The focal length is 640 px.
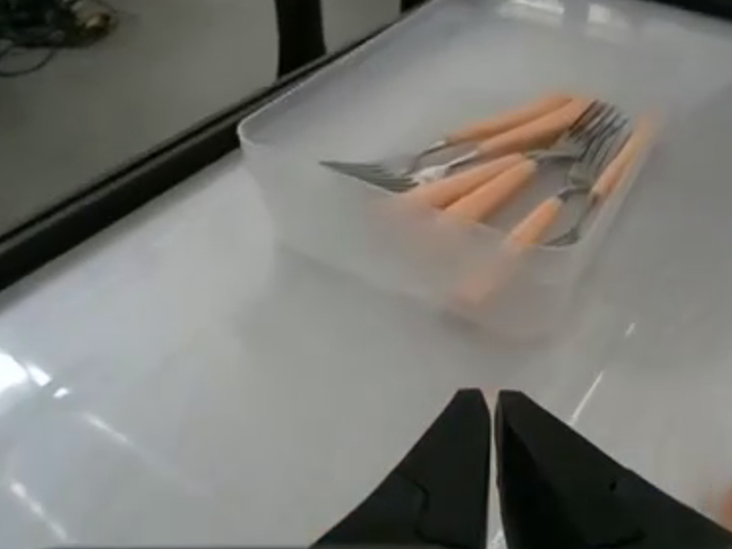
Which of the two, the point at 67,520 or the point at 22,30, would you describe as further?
the point at 22,30

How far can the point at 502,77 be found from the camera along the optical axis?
1.655 ft

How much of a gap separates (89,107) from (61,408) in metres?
2.23

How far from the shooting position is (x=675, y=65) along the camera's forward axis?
20.72 inches

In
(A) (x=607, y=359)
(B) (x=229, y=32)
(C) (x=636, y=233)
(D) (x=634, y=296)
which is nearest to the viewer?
(A) (x=607, y=359)

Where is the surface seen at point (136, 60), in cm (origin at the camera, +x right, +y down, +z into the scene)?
(-84.9, -80.1, 252.6)

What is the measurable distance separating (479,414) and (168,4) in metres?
3.19

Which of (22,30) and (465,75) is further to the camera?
(22,30)

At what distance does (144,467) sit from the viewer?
0.27 meters

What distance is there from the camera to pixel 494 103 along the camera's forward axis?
0.48 metres

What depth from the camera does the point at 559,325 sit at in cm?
31.6

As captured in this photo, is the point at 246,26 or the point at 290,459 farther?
the point at 246,26

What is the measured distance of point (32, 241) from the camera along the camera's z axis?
1.183ft

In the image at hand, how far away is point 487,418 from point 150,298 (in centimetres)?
28.4

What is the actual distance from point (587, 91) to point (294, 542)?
1.325 feet

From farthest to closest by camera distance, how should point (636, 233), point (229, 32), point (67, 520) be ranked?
point (229, 32)
point (636, 233)
point (67, 520)

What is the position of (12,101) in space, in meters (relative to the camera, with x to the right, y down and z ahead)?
(-1.185, -0.582, 2.312)

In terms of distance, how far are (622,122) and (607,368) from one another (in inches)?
9.03

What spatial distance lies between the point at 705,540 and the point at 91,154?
222.4cm

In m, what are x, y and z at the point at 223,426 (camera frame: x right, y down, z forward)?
(-0.061, 0.066, 0.282)

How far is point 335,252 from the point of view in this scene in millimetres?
358

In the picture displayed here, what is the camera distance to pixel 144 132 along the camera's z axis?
214.6 cm

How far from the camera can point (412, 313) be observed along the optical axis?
1.071ft
